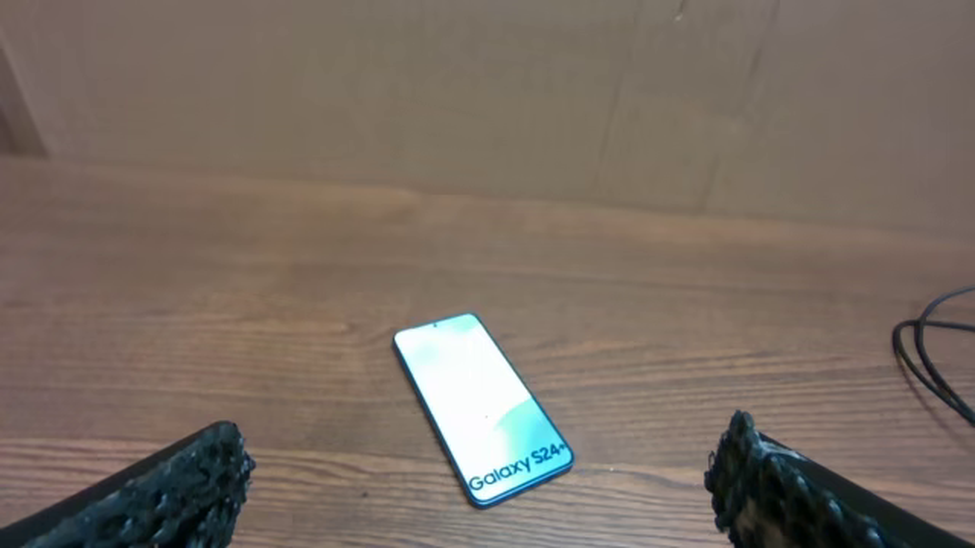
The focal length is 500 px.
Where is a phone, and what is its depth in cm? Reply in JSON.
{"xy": [506, 446], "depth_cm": 32.0}
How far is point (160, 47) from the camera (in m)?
0.51
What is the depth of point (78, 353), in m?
0.36
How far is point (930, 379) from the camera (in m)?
0.42
